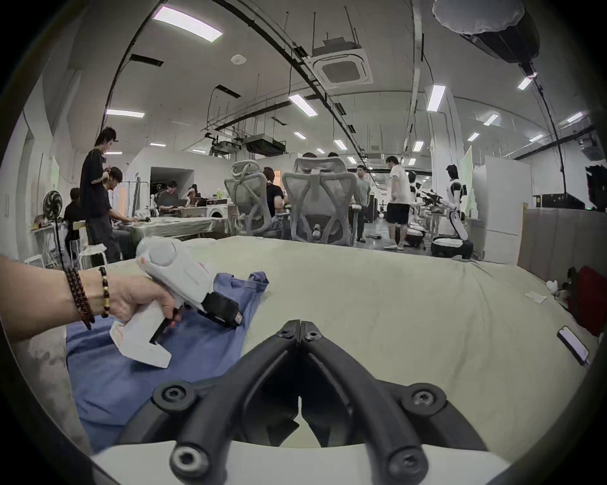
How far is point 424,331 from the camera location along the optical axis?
27.2 centimetres

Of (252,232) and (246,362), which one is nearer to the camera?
(246,362)

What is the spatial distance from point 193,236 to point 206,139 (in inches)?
246.53

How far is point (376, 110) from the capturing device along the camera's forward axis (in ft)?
16.538

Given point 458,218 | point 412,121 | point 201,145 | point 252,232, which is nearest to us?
point 252,232

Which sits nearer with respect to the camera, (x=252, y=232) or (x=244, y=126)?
(x=252, y=232)

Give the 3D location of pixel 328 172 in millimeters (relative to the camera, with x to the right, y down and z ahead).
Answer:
(154, -441, 1069)

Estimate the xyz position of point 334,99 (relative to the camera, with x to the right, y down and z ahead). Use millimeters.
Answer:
(1091, -5007, 4939)

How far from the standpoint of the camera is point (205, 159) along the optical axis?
5.992 meters

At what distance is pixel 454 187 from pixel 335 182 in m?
2.302

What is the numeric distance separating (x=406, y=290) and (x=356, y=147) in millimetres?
8051

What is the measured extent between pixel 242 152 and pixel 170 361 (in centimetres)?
818.3

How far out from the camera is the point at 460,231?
83.59 inches

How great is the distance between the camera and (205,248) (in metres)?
0.915

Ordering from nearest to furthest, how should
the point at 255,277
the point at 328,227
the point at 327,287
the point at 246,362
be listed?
the point at 246,362 < the point at 255,277 < the point at 327,287 < the point at 328,227

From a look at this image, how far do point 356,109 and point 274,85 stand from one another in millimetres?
3138

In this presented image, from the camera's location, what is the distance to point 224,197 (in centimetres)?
271.8

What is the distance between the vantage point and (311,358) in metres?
0.073

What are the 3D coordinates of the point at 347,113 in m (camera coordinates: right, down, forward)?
(1.687, -4.987, 5.635)

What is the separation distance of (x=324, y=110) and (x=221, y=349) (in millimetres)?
6880

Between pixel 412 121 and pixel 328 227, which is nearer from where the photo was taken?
pixel 328 227

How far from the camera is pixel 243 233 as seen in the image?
1700 mm

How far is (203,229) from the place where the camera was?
190.5 cm
